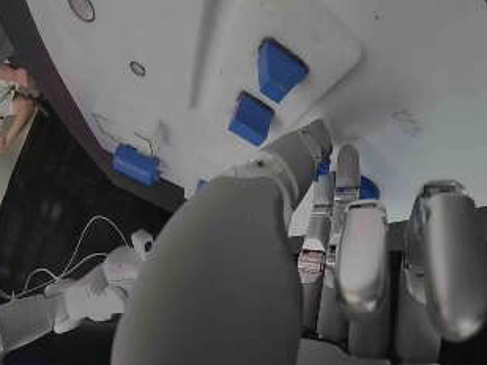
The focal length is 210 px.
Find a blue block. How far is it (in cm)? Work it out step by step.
Location: (279, 70)
Opposite edges: (259, 54), (291, 87)
Size in pixels = √((291 - 259)² + (87 - 54)²) = 46 px
Physical size ≈ 1.9 cm
Distance = focal length × physical size / size in pixels = 210 × 1.9 / 46 = 8.7 cm
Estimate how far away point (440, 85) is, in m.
0.08
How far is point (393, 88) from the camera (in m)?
0.09
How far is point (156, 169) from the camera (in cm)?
27.1
